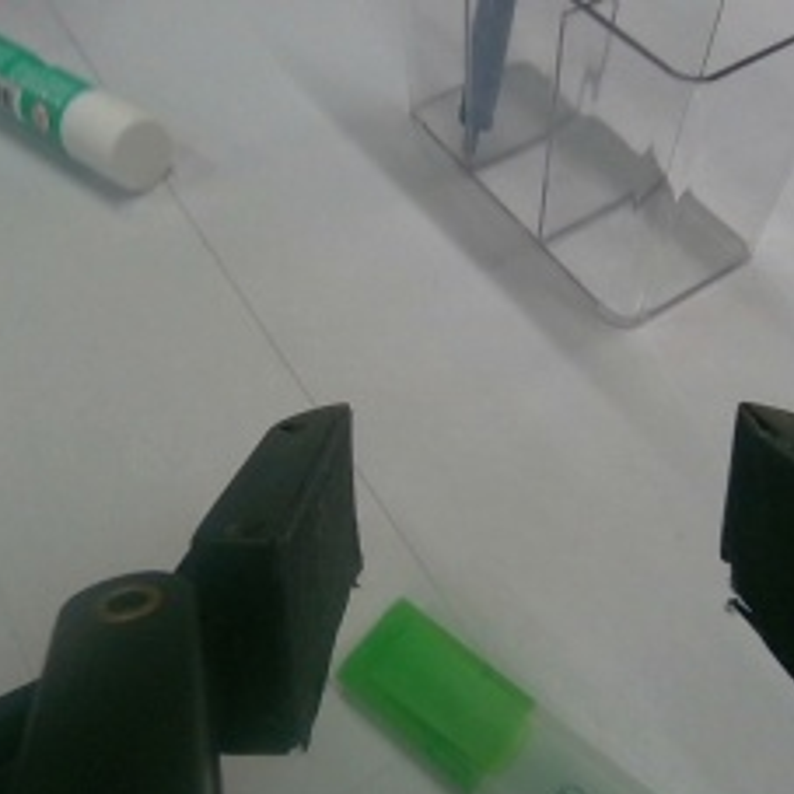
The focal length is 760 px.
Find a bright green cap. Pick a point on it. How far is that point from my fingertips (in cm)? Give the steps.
Where the fingertips would meet: pixel (534, 463), depth: about 11.2 cm
Bright green cap: pixel (417, 676), depth: about 16.6 cm
Ahead = object depth - fingertip depth = 16.6 - 11.2 = 5.4 cm
Right of the fingertips: about -2.1 cm
Down from the fingertips: about 5.0 cm
Straight-line distance = sqrt(ahead^2 + right^2 + down^2) = sqrt(5.4^2 + (-2.1)^2 + 5.0^2) = 7.7 cm
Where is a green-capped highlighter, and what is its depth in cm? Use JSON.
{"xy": [533, 778], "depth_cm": 15.6}
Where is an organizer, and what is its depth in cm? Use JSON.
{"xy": [620, 113], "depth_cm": 18.0}
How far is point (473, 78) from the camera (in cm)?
23.0
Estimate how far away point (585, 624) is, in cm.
18.7
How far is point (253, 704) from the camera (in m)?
0.074
